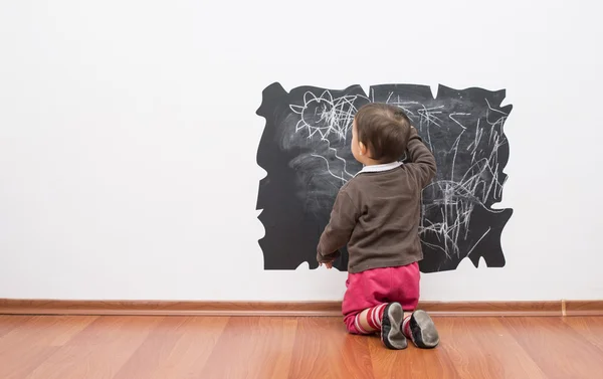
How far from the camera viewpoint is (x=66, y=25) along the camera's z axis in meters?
2.00

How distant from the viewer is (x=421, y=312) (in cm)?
182

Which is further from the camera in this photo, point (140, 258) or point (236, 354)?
point (140, 258)

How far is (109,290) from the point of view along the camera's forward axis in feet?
6.93

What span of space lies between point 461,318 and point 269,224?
27.8 inches

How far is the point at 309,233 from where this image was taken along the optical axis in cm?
205

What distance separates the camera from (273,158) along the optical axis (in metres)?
2.03

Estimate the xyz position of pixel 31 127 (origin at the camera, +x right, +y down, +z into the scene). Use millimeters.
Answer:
(-898, -207, 2057)

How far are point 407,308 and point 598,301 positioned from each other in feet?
2.20

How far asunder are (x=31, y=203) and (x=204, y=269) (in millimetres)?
627

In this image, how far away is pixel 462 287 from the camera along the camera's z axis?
2062mm

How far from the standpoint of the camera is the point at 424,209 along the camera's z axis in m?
2.03

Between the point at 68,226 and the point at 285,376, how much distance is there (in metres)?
0.96

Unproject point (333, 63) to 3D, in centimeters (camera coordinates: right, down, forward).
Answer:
(10, -40, 197)

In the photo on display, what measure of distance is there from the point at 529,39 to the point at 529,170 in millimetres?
416

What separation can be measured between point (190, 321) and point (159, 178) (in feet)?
1.58

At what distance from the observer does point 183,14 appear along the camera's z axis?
77.7 inches

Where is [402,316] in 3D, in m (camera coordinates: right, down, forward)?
(0.30, 0.37, 1.82)

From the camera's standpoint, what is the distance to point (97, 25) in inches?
78.5
